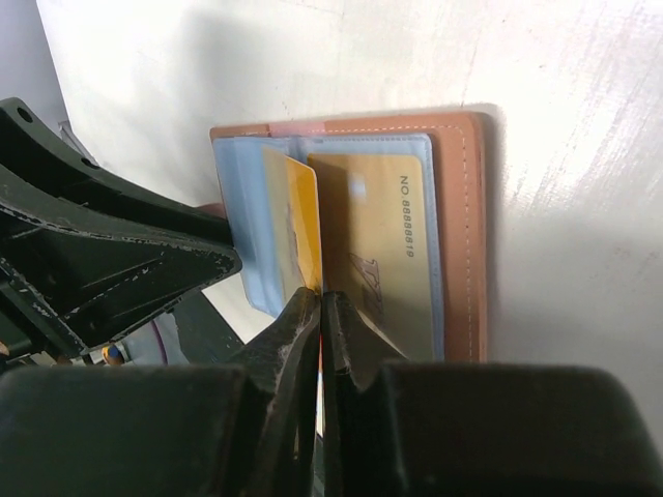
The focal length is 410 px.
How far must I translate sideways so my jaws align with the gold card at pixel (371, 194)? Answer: 1.6cm right, roughly.
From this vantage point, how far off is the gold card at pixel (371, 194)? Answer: It's 13.3cm away.
